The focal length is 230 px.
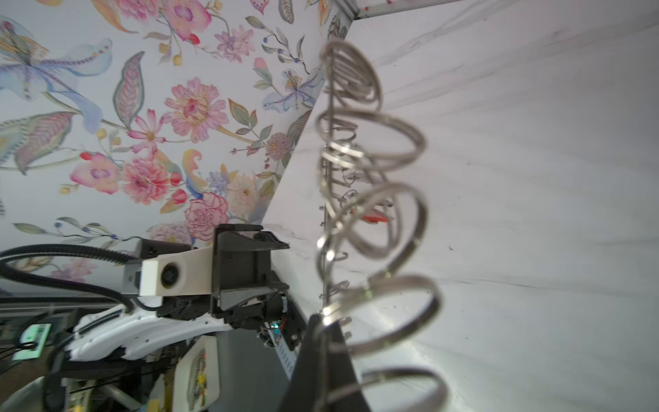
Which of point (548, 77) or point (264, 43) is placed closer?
point (548, 77)

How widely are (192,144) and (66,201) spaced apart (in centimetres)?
29.6

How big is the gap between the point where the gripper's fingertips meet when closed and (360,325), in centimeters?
39.4

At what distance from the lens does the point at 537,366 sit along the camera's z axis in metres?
0.268

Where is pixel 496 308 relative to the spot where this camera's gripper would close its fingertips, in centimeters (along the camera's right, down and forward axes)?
(23.4, 9.1, 21.1)

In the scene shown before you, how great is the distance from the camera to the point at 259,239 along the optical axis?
0.288 meters

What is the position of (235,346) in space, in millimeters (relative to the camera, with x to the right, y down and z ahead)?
(-263, 437, 710)

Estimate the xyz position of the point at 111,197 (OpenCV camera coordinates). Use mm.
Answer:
(-528, 6, 579)

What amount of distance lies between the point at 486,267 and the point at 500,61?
309 mm

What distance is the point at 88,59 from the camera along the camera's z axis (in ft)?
1.547

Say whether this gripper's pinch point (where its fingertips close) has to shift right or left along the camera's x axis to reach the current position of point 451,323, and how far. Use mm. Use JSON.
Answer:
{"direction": "right", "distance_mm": 191}

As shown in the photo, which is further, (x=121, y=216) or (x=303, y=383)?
(x=121, y=216)

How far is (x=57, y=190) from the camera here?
520 mm

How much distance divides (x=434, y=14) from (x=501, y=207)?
0.409 meters

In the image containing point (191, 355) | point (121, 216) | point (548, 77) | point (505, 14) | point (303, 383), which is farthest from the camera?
point (191, 355)

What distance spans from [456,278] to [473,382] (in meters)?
0.122

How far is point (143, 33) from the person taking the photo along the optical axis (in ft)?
1.644

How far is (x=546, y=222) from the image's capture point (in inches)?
11.48

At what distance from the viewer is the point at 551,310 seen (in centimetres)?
27.1

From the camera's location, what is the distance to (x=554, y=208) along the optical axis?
28.9 centimetres

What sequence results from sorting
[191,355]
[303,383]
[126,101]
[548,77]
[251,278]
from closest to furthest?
[303,383] → [251,278] → [548,77] → [126,101] → [191,355]

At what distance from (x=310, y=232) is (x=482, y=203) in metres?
0.377

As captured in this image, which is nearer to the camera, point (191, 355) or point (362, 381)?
point (362, 381)

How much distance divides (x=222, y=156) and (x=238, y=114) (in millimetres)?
125

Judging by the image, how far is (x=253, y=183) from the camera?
0.776m

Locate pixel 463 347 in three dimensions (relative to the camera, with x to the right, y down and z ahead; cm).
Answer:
(19.7, 19.8, 32.0)

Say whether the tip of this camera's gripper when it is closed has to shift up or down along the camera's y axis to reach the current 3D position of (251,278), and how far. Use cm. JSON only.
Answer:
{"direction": "down", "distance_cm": 4.6}
